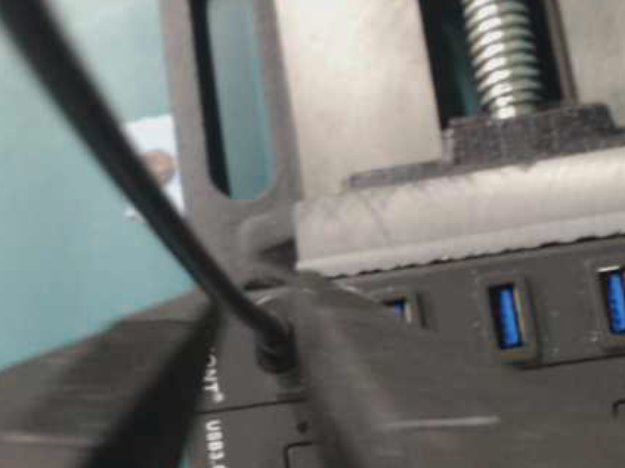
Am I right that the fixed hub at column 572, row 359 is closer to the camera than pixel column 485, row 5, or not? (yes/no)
Yes.
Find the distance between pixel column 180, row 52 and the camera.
About 25.3 centimeters.
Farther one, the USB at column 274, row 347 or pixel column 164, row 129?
Pixel column 164, row 129.
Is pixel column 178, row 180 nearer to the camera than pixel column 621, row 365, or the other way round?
Pixel column 621, row 365.
